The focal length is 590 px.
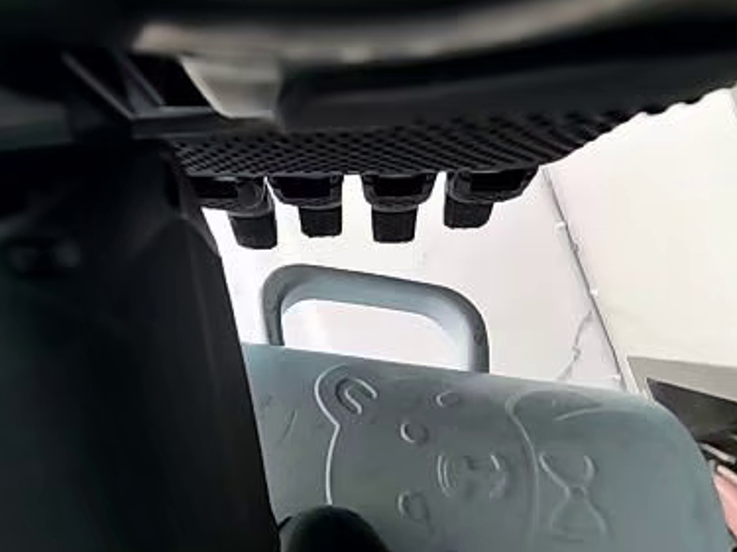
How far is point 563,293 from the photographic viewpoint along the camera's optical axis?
82.9cm

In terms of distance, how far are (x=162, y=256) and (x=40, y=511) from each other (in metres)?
0.024

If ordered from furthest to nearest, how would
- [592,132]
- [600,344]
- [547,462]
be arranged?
1. [600,344]
2. [547,462]
3. [592,132]

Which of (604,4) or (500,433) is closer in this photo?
(604,4)

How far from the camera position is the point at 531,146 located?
0.085m

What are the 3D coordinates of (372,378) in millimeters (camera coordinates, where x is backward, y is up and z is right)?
(-115, -20, 1)

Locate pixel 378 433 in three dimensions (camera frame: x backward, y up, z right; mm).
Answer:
(-105, -28, 2)

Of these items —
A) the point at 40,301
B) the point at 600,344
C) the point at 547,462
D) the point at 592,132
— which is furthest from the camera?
the point at 600,344

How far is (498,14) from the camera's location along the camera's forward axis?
5.2 centimetres

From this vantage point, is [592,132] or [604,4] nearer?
[604,4]

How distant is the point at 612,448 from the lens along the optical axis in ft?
0.335

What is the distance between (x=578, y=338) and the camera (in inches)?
32.16

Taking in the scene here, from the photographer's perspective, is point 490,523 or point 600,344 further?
point 600,344

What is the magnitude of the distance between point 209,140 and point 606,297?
0.756m

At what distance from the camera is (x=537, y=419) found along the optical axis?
0.105 m

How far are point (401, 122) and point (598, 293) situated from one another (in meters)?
0.804

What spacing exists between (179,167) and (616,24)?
41 mm

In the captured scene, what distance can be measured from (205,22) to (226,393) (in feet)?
0.113

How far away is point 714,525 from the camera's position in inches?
3.91

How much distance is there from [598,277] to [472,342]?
26.20 inches

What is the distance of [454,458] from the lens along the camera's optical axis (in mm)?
100

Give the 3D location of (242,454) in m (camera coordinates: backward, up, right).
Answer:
(-0.063, -0.020, -0.014)

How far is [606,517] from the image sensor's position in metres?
0.098
